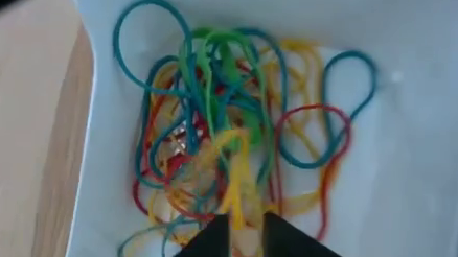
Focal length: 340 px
Question: How far does the TCP still need to travel forward to reach the level of the white bin at column 430, row 25?
Answer: around 94 mm

Question: What is the lateral distance, with direction, from the gripper tips to the white bin at column 430, row 25?
Answer: 100 mm to the right

Question: How far up or down in the gripper frame must the TCP shift to be aligned with the white bin at column 430, row 25?
Answer: 67 mm up

